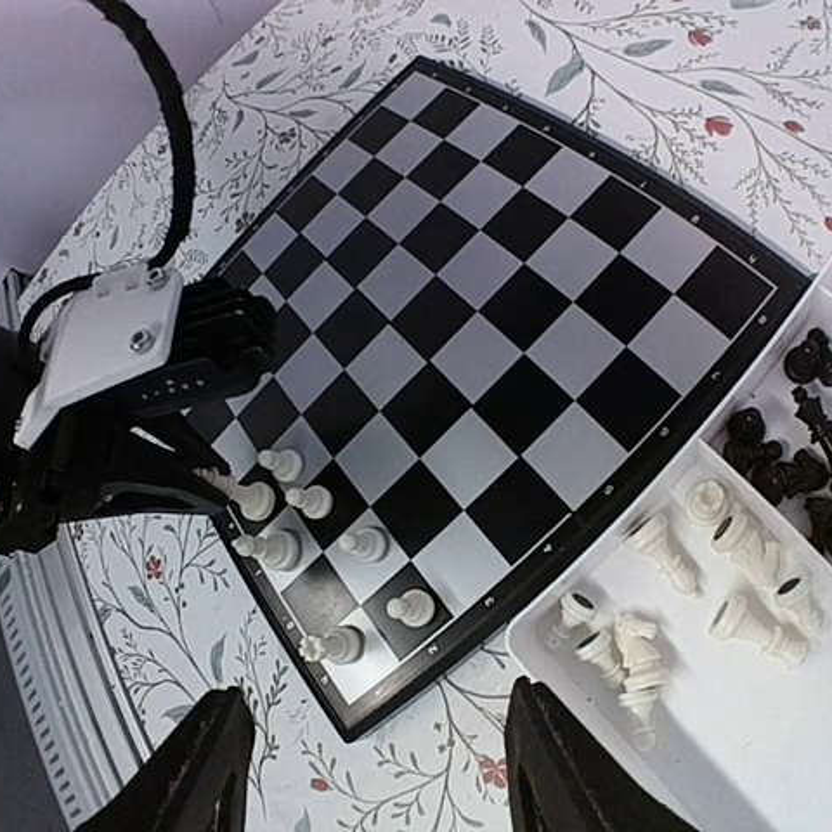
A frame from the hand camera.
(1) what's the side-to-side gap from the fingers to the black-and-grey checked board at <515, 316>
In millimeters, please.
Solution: That's 66 millimeters right.
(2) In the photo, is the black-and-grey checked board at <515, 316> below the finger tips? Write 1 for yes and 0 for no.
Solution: 0.
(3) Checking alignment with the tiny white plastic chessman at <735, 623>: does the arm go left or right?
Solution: Right for the tiny white plastic chessman at <735, 623>.
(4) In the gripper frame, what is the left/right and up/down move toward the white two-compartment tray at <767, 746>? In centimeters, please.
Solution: It's 15.1 centimeters right and 9.8 centimeters down in the gripper's frame.
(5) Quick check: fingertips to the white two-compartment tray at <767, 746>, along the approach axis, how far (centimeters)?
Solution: Estimated 3.2 centimeters.
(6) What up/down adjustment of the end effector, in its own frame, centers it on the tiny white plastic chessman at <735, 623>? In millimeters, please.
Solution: It's 58 millimeters down in the gripper's frame.
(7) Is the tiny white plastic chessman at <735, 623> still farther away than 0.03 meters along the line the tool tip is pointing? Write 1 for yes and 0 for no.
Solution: 1
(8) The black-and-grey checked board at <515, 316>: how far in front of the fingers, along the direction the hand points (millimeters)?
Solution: Approx. 186 millimeters.
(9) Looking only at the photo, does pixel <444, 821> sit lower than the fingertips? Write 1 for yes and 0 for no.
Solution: 1.
